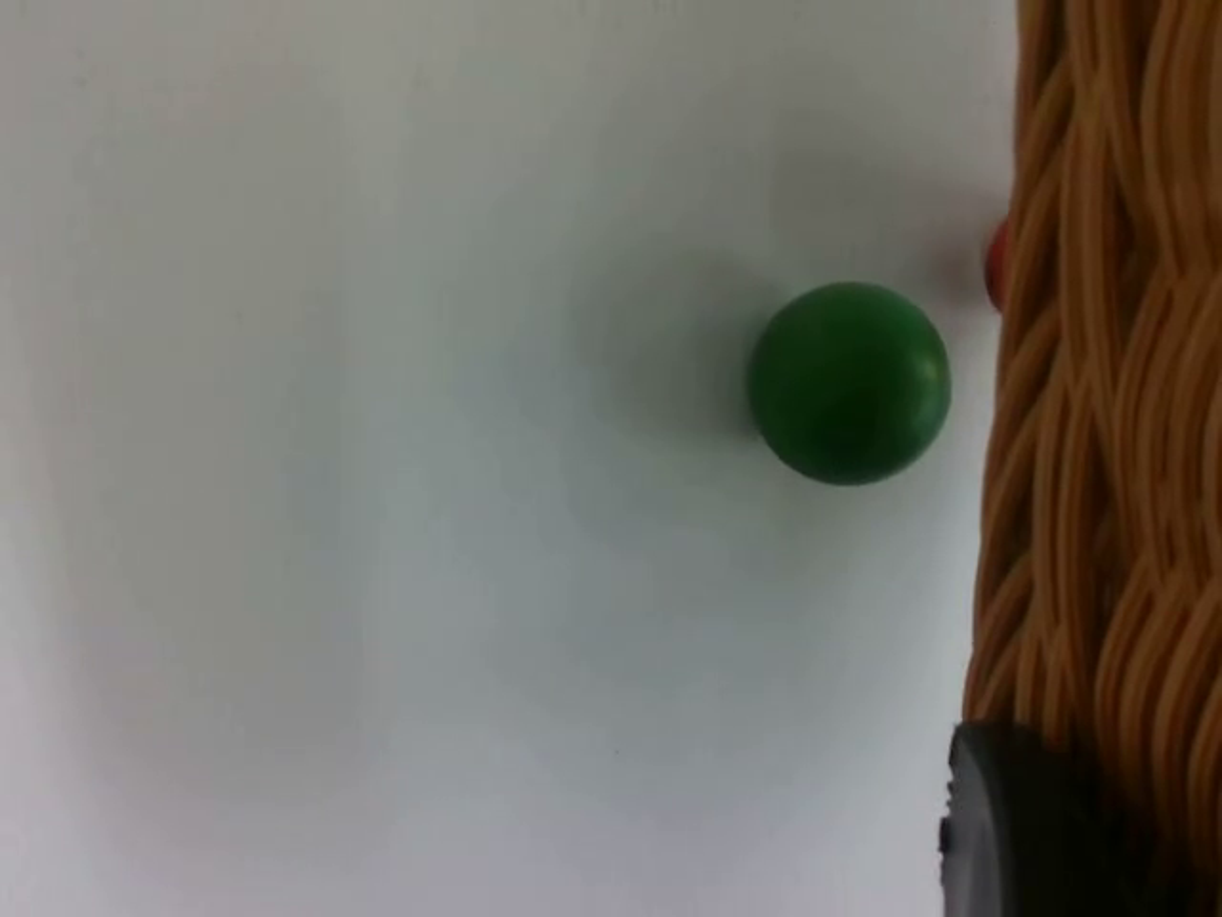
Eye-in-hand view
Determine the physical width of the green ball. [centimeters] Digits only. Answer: 4.5
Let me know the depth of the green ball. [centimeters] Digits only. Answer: 25.4
